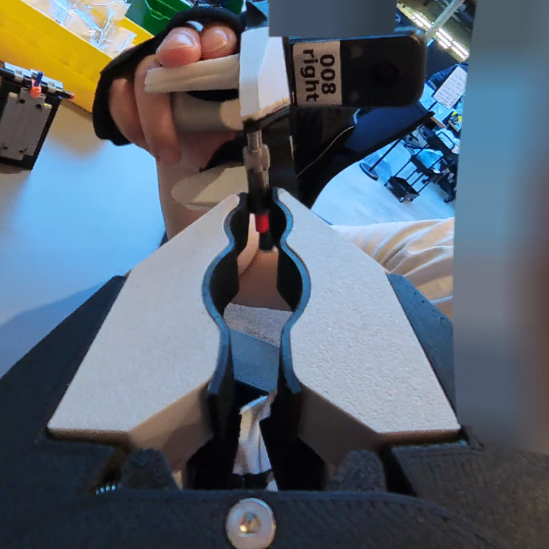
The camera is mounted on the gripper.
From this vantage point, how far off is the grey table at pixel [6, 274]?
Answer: Close to 0.389 m.
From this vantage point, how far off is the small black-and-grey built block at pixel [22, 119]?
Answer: Close to 0.427 m.
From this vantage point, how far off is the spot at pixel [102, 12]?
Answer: Close to 0.673 m.
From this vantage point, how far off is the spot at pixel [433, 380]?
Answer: Close to 0.075 m.
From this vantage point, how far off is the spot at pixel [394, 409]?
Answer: Close to 0.070 m.
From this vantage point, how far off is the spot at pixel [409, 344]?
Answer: Close to 0.081 m.
